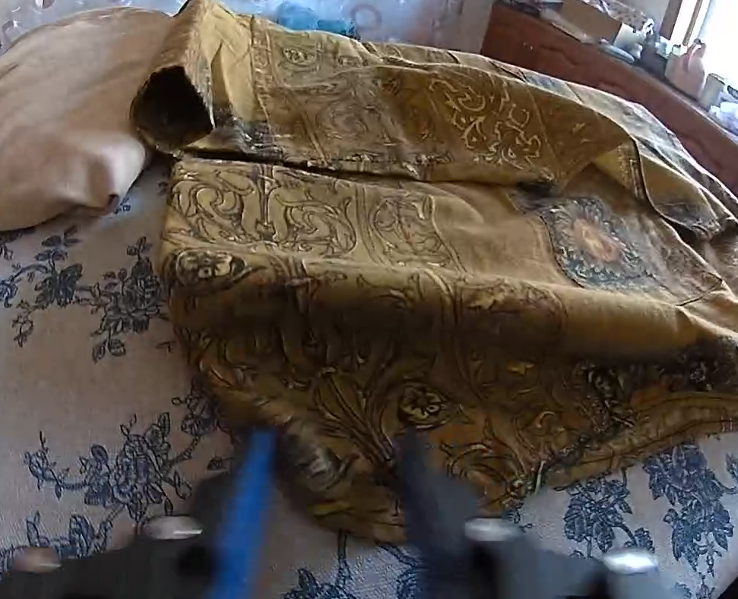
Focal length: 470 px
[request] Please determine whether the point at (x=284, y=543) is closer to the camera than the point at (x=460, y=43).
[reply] yes
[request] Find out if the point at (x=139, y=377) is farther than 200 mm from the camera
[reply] no
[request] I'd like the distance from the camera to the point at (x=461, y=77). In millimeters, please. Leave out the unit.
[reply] 264
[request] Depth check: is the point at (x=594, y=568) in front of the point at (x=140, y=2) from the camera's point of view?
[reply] yes
